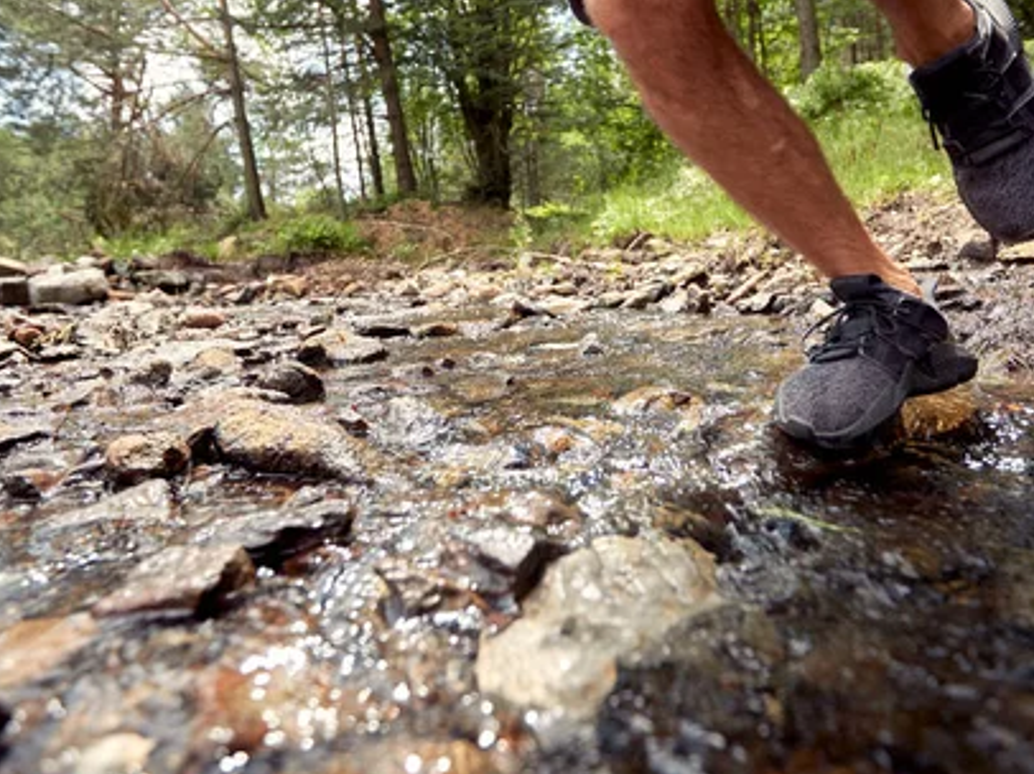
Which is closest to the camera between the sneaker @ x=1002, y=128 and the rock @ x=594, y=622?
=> rock
